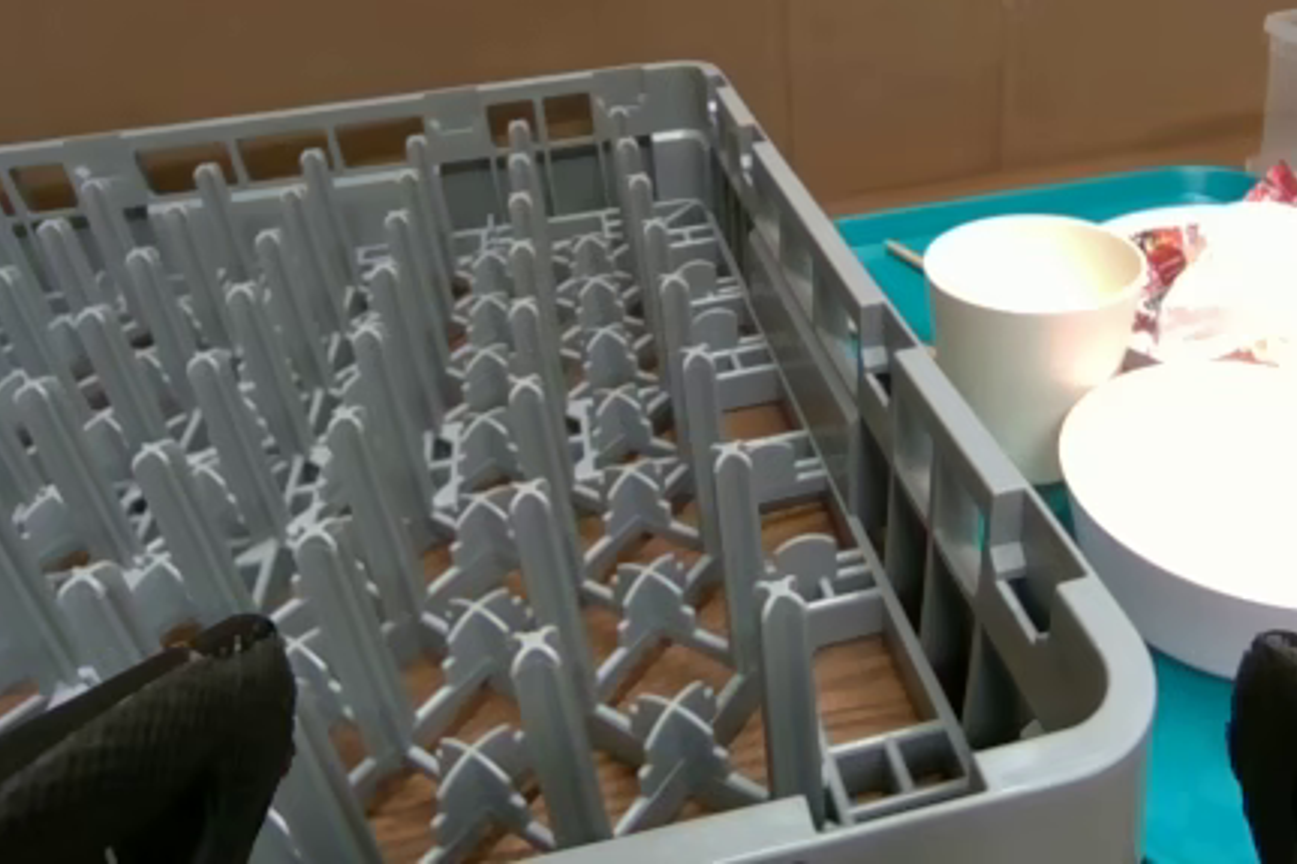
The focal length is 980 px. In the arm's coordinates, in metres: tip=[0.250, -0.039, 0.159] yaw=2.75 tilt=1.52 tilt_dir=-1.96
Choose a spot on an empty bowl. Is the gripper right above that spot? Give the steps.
Empty bowl: at (1268, 519)
Spot straight below the gripper: below the image
Error right in the image ≈ 0.165 m
Error up in the image ≈ 0.193 m
Image right, in the arm's axes = (cos(yaw), sin(yaw)) = (cos(2.75), sin(2.75)) = (-0.924, 0.382)
Image up, in the arm's axes = (-sin(yaw), cos(yaw)) = (-0.382, -0.924)
Move = error right × image right + error up × image up = 0.165 × (-0.924, 0.382) + 0.193 × (-0.382, -0.924) = (-0.226, -0.115) m
Target = tip + move = (0.250, -0.039) + (-0.226, -0.115) = (0.024, -0.154) m
Length of the move = √((-0.226)² + (-0.115)²) = 0.254 m
Lined up (within 0.02 m)? 0.254 ≥ 0.02, so no
